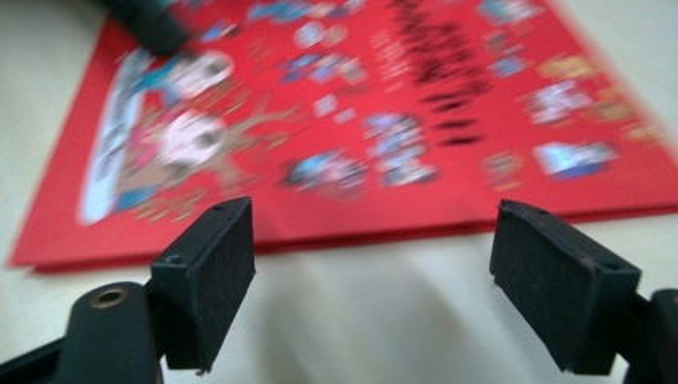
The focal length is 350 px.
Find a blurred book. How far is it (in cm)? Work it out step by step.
Location: (360, 103)
Endpoints: (58, 141), (623, 87)
Apparent size = sqrt((623 - 58)**2 + (141 - 87)**2) = 568 px
Physical size ~ 24.9 cm
Depth = focal length * physical size / apparent size = 350 * 24.9 / 568 = 15.3 cm
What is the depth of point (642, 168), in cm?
14.0
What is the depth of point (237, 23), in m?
0.175
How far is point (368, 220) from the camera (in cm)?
12.1
